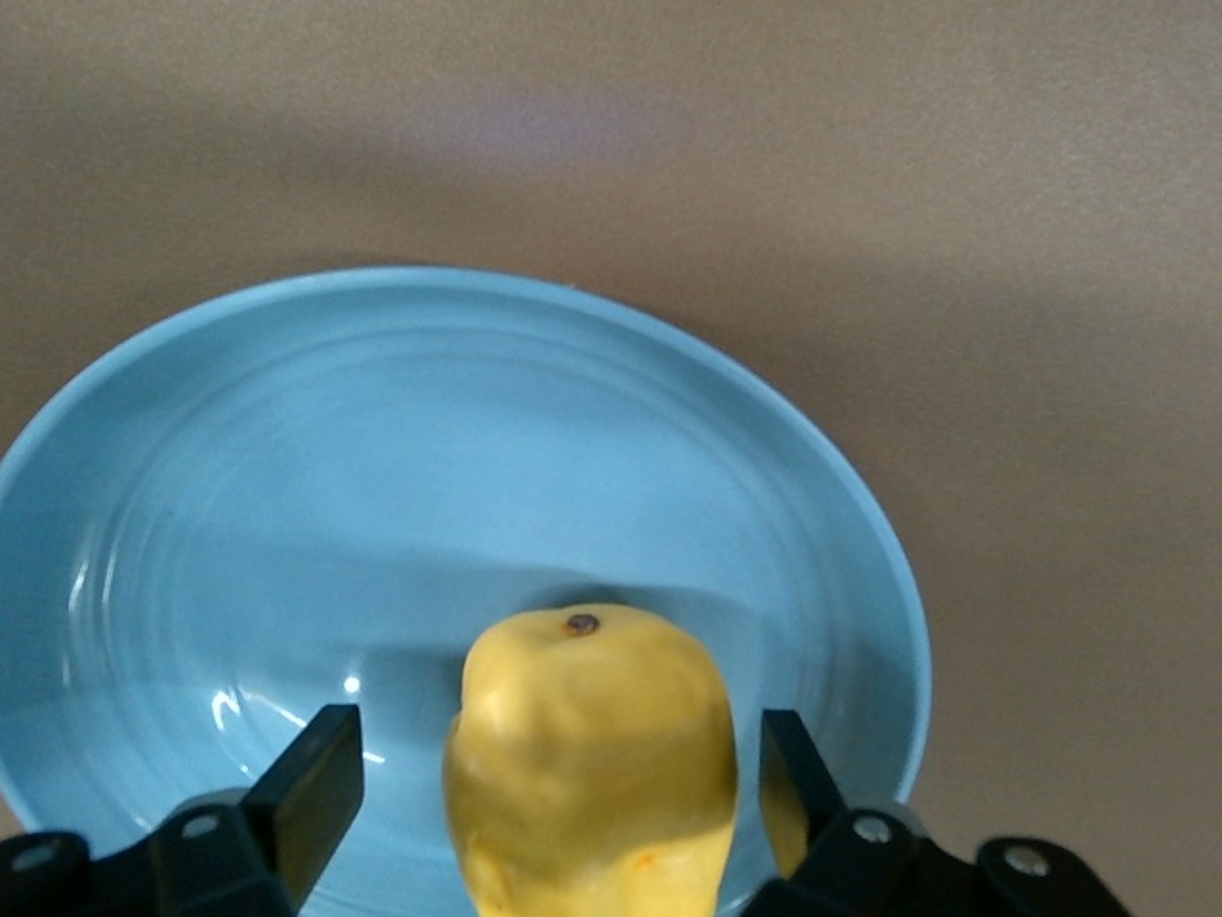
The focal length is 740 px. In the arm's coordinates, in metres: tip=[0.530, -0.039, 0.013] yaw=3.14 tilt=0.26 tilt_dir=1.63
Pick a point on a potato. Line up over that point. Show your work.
Potato: at (592, 757)
Where the gripper would land: (567, 730)
Gap right in the image ≈ 0.006 m
Gap up in the image ≈ 0.022 m, after correcting for the viewing angle (in raw pixels, the point is below the landing spot)
Image right, in the arm's axes = (cos(yaw), sin(yaw)) = (cos(3.14), sin(3.14)) = (-1.000, 0.002)
Image up, in the arm's axes = (-sin(yaw), cos(yaw)) = (-0.002, -1.000)
Move = gap right × image right + gap up × image up = 0.006 × (-1.000, 0.002) + 0.022 × (-0.002, -1.000) = (-0.006, -0.022) m
Goal = tip + move = (0.530, -0.039) + (-0.006, -0.022) = (0.524, -0.061) m
Length of the move = √((-0.006)² + (-0.022)²) = 0.023 m
Lined up before the move (within 0.02 m)? 0.023 ≥ 0.02, so no
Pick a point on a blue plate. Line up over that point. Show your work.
Blue plate: at (382, 461)
Where the gripper would land: (567, 730)
Gap right in the image ≈ -0.036 m
Gap up in the image ≈ 0.061 m
Image right, in the arm's axes = (cos(yaw), sin(yaw)) = (cos(3.14), sin(3.14)) = (-1.000, 0.002)
Image up, in the arm's axes = (-sin(yaw), cos(yaw)) = (-0.002, -1.000)
Move = gap right × image right + gap up × image up = -0.036 × (-1.000, 0.002) + 0.061 × (-0.002, -1.000) = (0.036, -0.061) m
Goal = tip + move = (0.530, -0.039) + (0.036, -0.061) = (0.566, -0.100) m
Length of the move = √(0.036² + (-0.061)²) = 0.071 m
Lined up before the move (within 0.02 m)? 0.071 ≥ 0.02, so no
